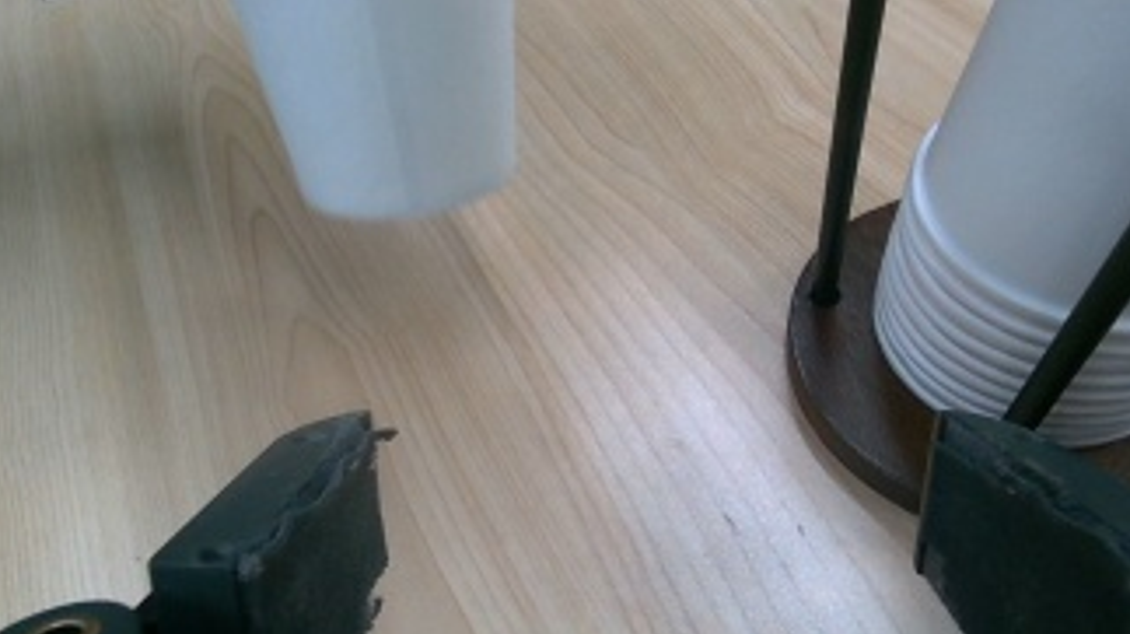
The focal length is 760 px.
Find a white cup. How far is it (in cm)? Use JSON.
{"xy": [383, 68], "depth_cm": 14.9}
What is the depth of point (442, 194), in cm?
17.0
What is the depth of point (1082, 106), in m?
0.12
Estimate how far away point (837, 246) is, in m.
0.19
